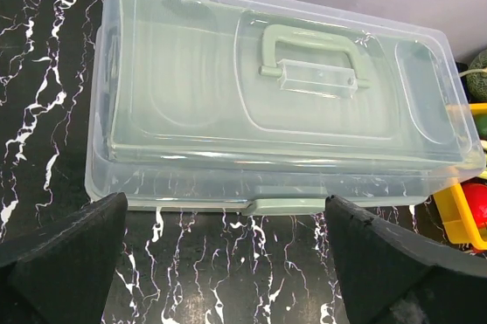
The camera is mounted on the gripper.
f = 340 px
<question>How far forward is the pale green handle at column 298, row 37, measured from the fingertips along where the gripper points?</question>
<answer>Approximately 23.2 cm.</answer>
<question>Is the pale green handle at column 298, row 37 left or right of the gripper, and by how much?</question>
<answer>7.0 cm right.</answer>
